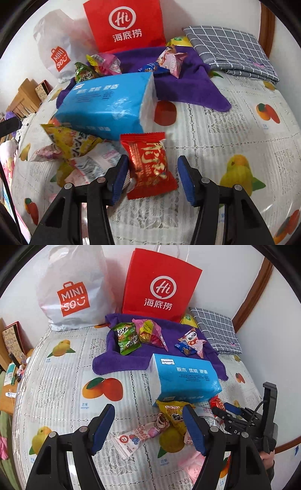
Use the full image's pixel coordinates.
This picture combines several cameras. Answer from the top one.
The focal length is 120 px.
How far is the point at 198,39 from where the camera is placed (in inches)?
9.93

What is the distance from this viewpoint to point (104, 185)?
0.223 ft

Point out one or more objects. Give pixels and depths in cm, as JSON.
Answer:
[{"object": "red snack packet", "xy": [148, 166], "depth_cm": 10.4}]

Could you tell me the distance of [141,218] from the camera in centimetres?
9.7

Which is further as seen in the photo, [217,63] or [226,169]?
[217,63]

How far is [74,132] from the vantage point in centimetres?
13.2

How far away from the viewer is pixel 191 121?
163mm

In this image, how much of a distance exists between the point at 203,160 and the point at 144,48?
34.1 centimetres

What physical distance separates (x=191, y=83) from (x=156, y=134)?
10.1cm

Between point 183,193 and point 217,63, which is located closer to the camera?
point 183,193

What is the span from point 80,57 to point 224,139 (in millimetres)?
473

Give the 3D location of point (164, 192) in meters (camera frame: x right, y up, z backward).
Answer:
(0.012, -0.066, -0.106)

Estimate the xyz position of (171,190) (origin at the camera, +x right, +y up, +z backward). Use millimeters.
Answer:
(20, -66, -110)

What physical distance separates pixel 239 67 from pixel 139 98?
0.276 metres

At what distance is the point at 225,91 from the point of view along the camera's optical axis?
0.629 ft

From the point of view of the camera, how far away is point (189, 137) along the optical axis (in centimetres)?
15.0

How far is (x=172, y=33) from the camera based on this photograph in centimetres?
32.4
